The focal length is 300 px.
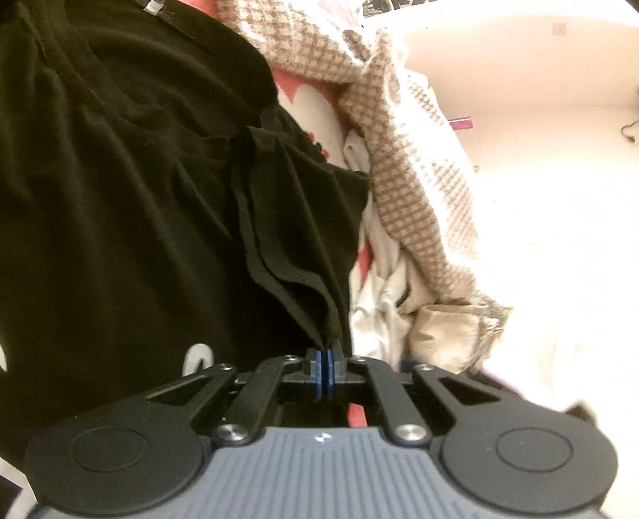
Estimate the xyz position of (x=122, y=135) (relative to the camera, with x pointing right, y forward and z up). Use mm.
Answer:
(-82, 99, 53)

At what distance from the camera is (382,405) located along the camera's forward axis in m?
0.066

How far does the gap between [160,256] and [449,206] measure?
1.222 feet

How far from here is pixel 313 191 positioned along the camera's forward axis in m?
0.193

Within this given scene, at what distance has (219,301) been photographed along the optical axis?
0.464 ft

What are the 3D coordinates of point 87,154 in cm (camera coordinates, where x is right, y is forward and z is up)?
(-8.9, 8.6, 4.2)

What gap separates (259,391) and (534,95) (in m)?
2.105

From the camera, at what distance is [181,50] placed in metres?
0.127

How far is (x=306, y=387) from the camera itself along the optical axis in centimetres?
8.8

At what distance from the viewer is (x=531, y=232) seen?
1308 mm

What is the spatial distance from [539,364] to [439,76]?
1589 millimetres

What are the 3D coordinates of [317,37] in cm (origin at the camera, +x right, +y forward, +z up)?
(-0.2, 21.6, 19.8)

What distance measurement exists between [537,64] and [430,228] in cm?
173.8

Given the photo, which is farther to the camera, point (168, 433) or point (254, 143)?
point (254, 143)

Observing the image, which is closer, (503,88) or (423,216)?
(423,216)

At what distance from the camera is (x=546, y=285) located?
120.6cm

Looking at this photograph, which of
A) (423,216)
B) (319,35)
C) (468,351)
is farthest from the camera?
(468,351)

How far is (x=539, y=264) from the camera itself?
124.5 cm

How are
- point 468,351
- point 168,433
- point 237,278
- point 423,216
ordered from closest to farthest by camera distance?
point 168,433
point 237,278
point 423,216
point 468,351

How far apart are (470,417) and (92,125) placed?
0.157 m

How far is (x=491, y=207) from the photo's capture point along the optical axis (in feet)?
4.792

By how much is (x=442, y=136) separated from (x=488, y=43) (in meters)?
1.329

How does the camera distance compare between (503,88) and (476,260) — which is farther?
(503,88)
